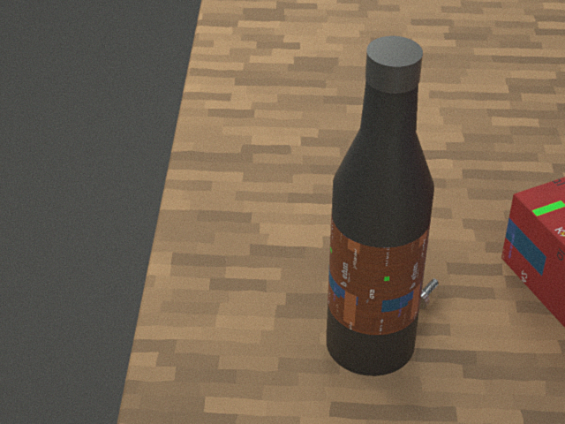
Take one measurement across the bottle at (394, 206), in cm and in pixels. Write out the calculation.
Real size ~ 5.8 cm
Edge pixels: (332, 202), (431, 209)
Size in pixels = sqrt((431 - 332)**2 + (209 - 202)**2) = 99 px
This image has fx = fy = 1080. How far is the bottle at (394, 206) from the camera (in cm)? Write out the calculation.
Distance = focal length * real size / size in pixels = 1080 * 5.8 / 99 = 63.3 cm
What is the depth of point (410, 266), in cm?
64.7
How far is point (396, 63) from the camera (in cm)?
56.7
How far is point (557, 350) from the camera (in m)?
0.723
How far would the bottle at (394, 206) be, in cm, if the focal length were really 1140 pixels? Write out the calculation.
Distance = focal length * real size / size in pixels = 1140 * 5.8 / 99 = 66.8 cm
